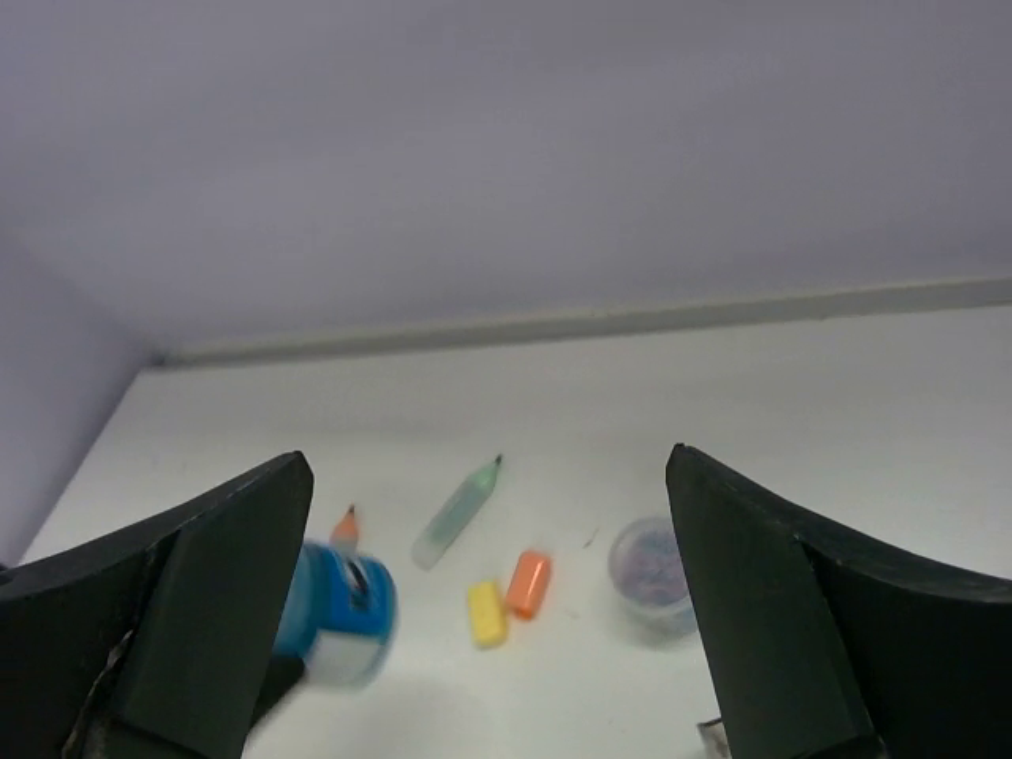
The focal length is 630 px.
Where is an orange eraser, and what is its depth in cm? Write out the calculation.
Pixel: (532, 573)
Endpoints: (518, 615), (540, 554)
Apparent size = √((540 − 518)² + (615 − 554)²) = 65 px
True size ≈ 4.4 cm
Distance from the camera = focal length × true size / apparent size = 630 × 4.4 / 65 = 42.6 cm
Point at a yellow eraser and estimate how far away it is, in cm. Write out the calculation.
Pixel: (486, 612)
Endpoints: (482, 582), (492, 646)
Apparent size = √((492 − 482)² + (646 − 582)²) = 65 px
True size ≈ 4.4 cm
Distance from the camera = focal length × true size / apparent size = 630 × 4.4 / 65 = 42.6 cm
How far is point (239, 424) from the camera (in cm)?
68.7
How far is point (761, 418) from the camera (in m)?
0.460
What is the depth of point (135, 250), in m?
0.691
